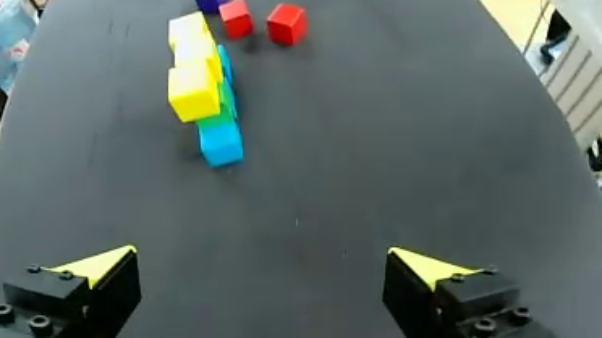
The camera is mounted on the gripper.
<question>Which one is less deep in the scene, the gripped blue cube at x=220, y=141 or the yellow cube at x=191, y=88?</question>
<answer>The yellow cube</answer>
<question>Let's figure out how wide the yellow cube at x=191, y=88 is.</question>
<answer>Approx. 3.5 cm</answer>
